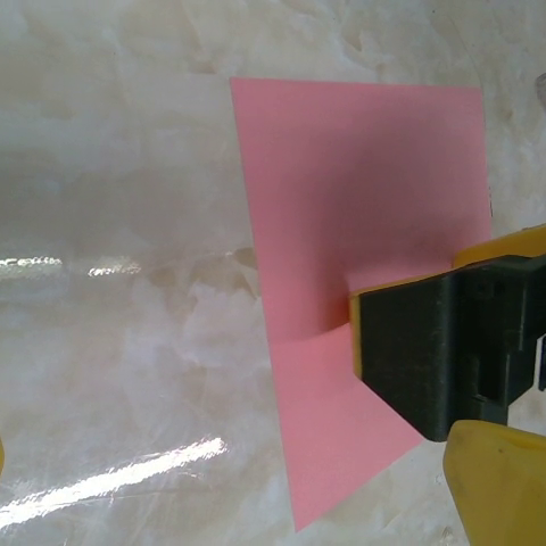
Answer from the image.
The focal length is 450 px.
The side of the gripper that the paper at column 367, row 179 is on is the right.
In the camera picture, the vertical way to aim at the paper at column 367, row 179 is up.
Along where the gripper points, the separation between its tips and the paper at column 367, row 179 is 141 millimeters.
